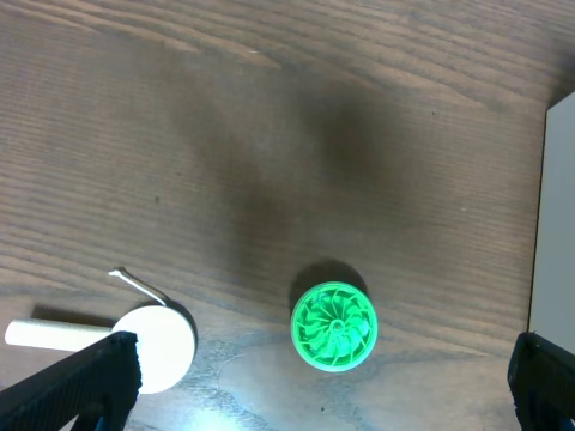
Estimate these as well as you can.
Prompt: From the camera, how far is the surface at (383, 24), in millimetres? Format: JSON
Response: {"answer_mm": 300}

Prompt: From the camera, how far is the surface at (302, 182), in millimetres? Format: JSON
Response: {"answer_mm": 271}

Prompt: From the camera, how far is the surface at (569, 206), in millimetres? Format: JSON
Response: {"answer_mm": 242}

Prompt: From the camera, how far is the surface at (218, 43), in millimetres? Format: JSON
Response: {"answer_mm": 292}

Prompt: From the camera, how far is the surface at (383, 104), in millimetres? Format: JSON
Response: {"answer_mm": 285}

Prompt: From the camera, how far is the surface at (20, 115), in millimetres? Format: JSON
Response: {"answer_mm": 276}

